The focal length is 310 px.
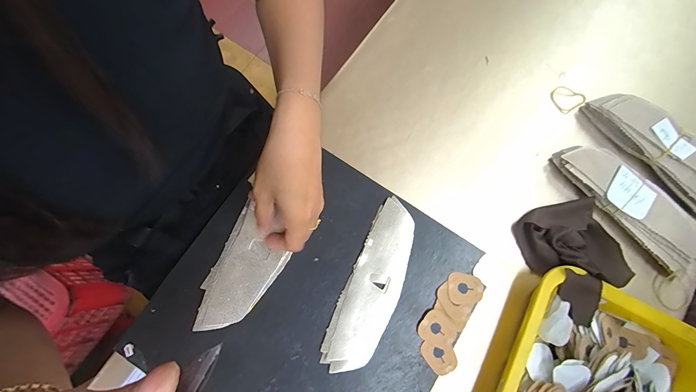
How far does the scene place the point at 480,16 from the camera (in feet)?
1.526

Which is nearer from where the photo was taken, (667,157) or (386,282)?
(386,282)

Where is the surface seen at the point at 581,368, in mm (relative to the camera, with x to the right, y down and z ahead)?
(234, 173, 314)

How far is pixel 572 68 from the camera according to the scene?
44.4 centimetres

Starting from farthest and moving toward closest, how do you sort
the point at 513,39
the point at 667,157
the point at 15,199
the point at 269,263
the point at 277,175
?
the point at 513,39
the point at 667,157
the point at 269,263
the point at 277,175
the point at 15,199

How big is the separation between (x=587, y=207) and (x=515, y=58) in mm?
226

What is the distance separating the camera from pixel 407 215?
0.365 m

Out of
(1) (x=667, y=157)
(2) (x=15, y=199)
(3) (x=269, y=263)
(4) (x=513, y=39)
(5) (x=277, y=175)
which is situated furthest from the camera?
(4) (x=513, y=39)

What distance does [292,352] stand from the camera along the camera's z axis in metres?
0.332

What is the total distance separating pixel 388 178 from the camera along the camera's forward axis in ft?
1.327

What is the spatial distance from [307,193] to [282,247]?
0.233 ft

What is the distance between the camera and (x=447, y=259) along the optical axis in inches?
14.19

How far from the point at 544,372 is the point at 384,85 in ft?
1.265

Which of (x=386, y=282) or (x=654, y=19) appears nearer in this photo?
(x=386, y=282)

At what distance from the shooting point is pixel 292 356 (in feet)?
1.086

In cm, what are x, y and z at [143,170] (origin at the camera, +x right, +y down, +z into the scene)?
(-14.5, -1.8, 22.1)

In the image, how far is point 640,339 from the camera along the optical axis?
1.132ft

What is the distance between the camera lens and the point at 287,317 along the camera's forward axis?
339mm

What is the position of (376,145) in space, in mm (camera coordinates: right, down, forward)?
(38, -66, 413)

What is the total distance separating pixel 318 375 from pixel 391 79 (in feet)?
1.228

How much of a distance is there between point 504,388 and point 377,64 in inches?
16.31

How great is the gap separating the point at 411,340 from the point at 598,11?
1.755 feet

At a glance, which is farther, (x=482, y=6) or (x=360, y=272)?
(x=482, y=6)
